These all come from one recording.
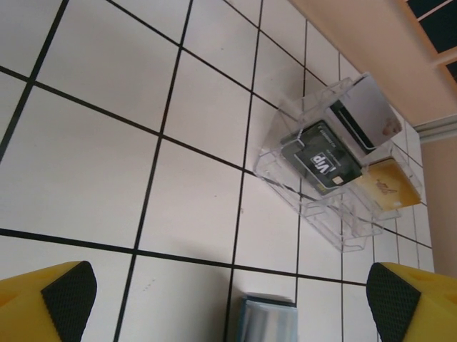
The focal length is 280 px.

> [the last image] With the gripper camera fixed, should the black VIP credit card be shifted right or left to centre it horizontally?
left
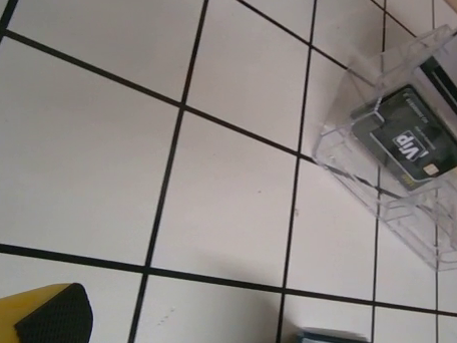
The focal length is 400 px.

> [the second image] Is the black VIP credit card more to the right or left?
right
